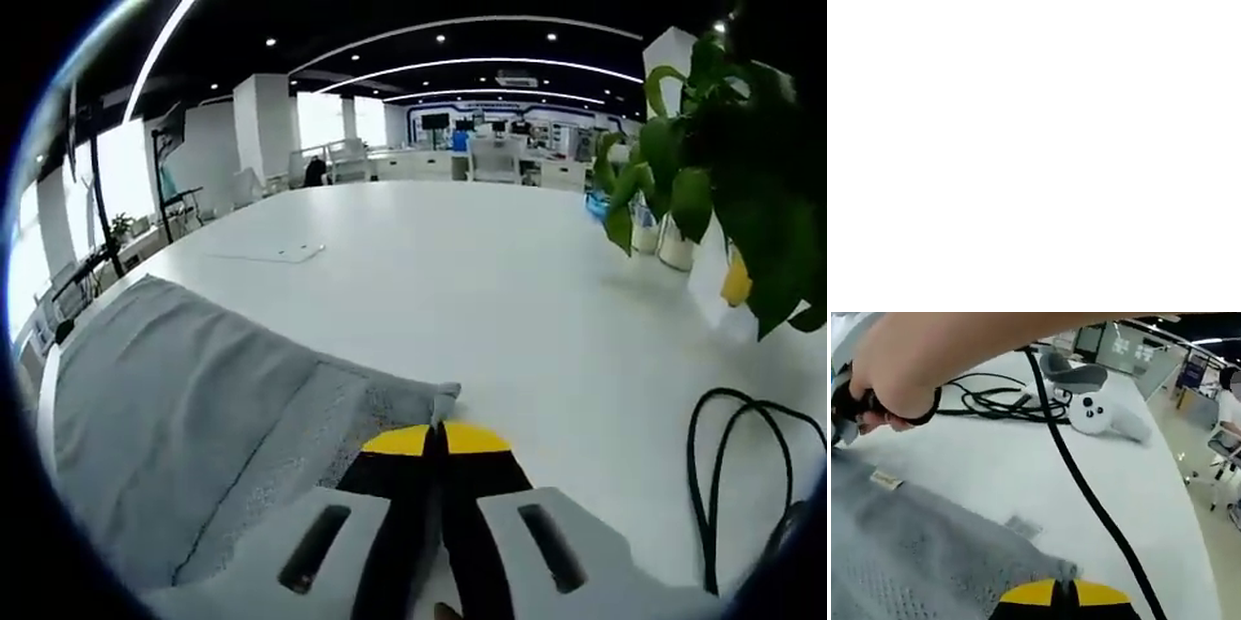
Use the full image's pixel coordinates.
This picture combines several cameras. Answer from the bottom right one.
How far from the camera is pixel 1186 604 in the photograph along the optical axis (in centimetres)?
10.7

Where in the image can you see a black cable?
[1095, 507]

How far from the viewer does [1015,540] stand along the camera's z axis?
144 mm

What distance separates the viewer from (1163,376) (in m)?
0.763

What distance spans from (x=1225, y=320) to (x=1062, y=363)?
20.551 feet

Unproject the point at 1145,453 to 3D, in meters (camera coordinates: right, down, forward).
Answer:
(0.158, -0.019, 0.303)

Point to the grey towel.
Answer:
[858,561]

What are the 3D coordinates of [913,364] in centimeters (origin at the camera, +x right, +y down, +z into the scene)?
(-5.3, -4.3, 7.9)

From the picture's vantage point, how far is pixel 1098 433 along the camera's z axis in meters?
0.311

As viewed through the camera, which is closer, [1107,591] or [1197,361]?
[1107,591]

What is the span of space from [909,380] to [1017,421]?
23.1 centimetres

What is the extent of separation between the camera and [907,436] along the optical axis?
0.236 meters

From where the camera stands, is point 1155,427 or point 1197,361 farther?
point 1197,361

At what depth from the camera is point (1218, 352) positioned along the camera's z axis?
155.14 inches

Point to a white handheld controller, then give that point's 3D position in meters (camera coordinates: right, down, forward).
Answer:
(1103, 414), at (0.094, -0.075, 0.308)

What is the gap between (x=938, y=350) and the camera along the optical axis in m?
0.073

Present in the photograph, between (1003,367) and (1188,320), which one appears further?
(1188,320)

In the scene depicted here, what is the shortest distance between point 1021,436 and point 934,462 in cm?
11.4

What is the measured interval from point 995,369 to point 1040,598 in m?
0.654

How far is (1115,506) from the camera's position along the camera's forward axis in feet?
0.627
